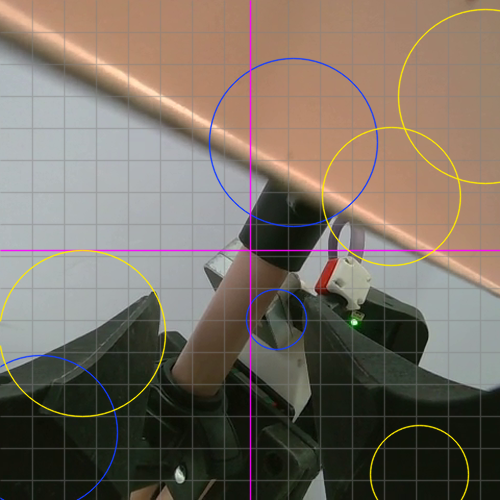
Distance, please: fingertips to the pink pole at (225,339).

I estimate 1.3cm.

